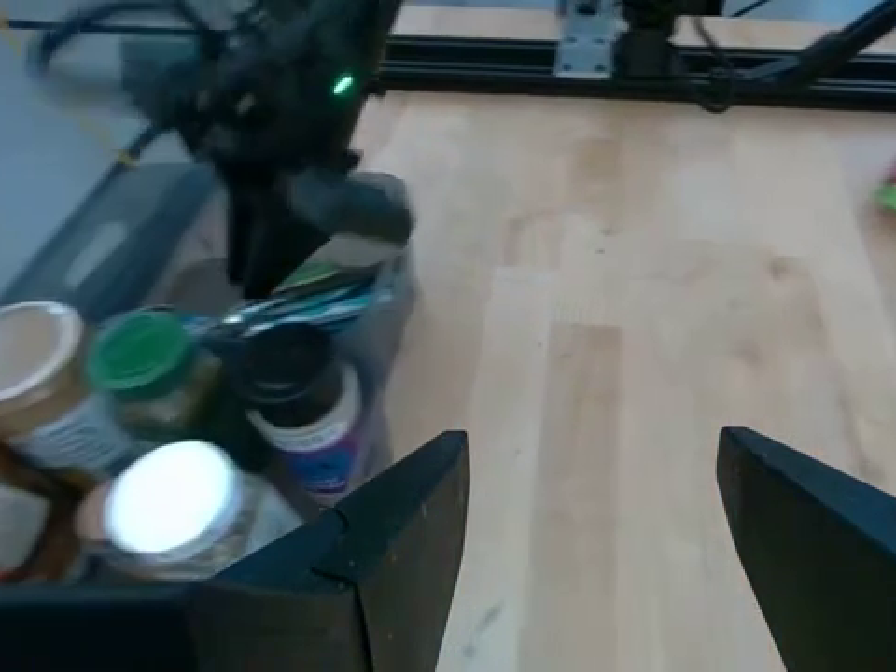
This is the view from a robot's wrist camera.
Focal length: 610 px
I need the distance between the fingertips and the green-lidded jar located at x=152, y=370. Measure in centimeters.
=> approximately 23.5 cm
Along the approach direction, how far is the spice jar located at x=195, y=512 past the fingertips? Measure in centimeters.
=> approximately 9.1 cm
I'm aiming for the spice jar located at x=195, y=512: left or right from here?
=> left
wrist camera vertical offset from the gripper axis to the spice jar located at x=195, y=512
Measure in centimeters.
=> down: 8.0 cm
